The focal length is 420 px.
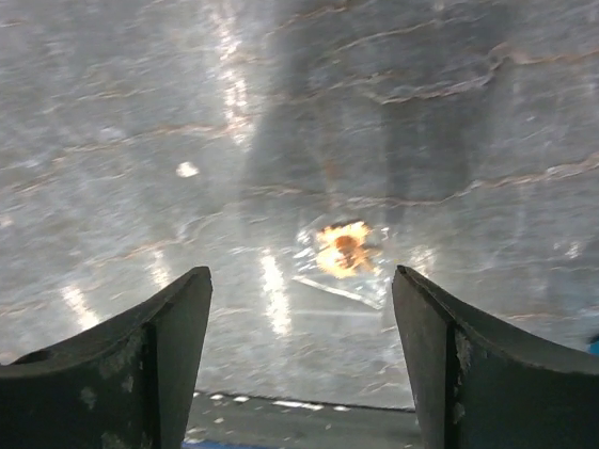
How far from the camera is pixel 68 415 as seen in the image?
6.1 cm

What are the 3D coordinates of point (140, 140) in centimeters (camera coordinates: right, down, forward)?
(-5.8, -3.1, 15.3)

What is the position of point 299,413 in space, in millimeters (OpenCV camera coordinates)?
(0, 112, 247)

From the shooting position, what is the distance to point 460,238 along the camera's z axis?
0.514ft

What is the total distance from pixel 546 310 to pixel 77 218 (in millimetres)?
203

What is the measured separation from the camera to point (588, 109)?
0.400 feet

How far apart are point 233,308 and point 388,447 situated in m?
0.140

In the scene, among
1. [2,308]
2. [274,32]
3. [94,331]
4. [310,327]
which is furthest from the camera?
[2,308]

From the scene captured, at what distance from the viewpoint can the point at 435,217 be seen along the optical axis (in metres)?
0.153

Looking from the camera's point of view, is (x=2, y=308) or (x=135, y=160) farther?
(x=2, y=308)

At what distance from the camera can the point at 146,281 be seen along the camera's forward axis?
0.652ft

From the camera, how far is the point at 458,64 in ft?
0.397

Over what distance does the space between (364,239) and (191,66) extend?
0.088m

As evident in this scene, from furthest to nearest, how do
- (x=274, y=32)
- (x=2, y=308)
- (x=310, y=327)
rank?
(x=2, y=308) → (x=310, y=327) → (x=274, y=32)

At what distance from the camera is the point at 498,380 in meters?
0.070

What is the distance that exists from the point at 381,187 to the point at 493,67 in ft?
0.168

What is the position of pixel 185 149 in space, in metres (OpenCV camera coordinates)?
(-0.042, -0.027, 0.153)

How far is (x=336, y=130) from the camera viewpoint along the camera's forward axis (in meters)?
0.139

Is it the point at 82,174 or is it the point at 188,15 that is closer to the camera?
the point at 188,15

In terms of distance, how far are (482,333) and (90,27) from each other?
14.2 cm

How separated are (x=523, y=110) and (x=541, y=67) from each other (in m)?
0.013

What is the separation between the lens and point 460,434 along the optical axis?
3.44 inches

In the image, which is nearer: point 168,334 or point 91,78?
point 168,334
